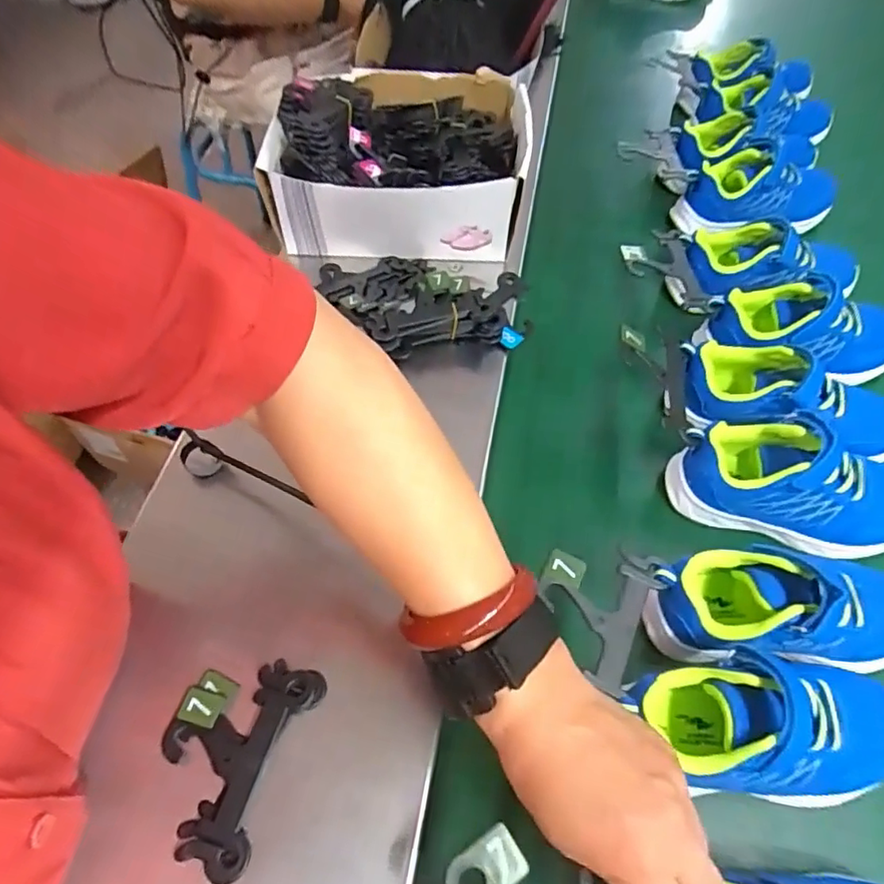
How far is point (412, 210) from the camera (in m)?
0.532
